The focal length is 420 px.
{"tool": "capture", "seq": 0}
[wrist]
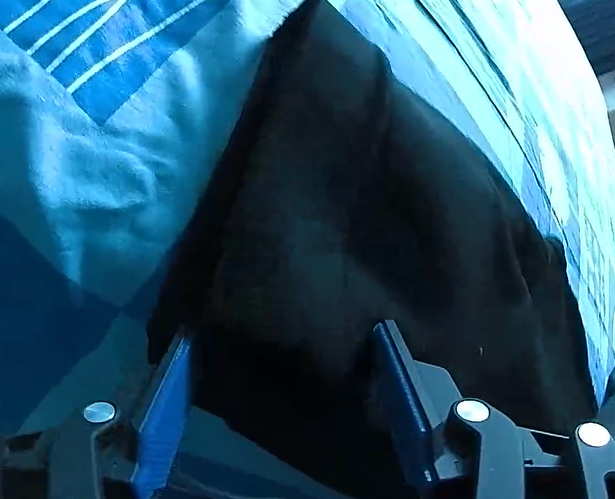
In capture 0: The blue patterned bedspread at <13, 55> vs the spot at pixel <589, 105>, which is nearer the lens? The blue patterned bedspread at <13, 55> is in front.
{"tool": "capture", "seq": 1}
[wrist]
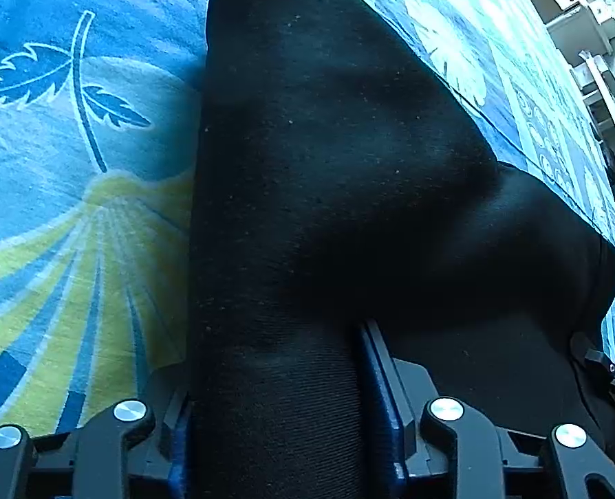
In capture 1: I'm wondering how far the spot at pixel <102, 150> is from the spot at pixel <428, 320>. They're about 12.7 cm apart.
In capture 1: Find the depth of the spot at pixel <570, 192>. Looks like 47.6 cm.
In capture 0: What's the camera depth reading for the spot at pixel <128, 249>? Estimated at 11.8 cm.
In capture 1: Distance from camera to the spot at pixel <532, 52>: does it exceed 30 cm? Yes.
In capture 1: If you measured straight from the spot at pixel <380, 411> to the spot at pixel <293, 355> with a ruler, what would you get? I get 2.3 cm.
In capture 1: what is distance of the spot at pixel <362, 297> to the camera Roughly 12.2 cm from the viewpoint.
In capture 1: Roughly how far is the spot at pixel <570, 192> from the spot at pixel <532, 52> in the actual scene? I'd say 35.2 cm.
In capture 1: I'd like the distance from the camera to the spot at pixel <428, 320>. That's 15.4 cm.
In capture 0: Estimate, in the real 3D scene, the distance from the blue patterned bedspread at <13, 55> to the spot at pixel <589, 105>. Approximately 123.8 cm.
